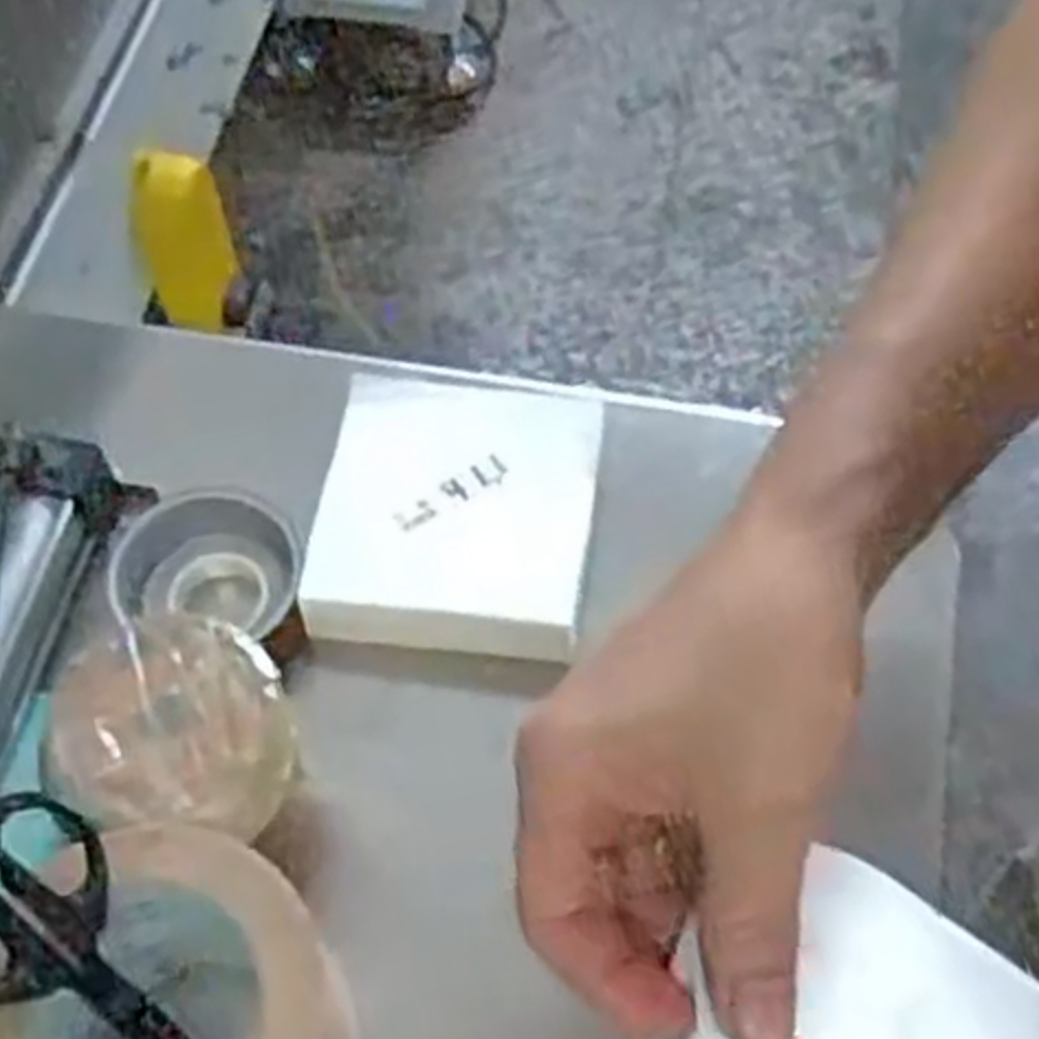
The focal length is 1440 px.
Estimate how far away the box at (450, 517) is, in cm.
63.4
